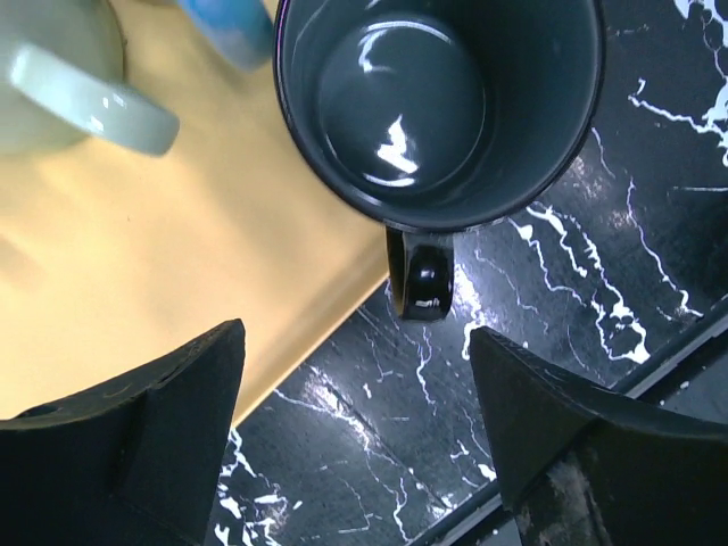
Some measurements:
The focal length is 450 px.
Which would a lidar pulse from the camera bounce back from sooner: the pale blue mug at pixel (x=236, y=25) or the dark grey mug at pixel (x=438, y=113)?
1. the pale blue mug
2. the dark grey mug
1
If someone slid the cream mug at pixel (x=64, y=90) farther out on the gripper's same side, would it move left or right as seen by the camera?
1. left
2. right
1
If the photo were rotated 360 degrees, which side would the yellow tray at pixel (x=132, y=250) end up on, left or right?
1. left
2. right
1
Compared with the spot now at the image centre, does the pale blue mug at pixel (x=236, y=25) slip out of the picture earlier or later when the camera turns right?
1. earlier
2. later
1
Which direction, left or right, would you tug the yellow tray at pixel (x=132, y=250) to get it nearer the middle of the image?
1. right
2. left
1
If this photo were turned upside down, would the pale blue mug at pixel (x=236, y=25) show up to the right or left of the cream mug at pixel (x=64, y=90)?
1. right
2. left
2
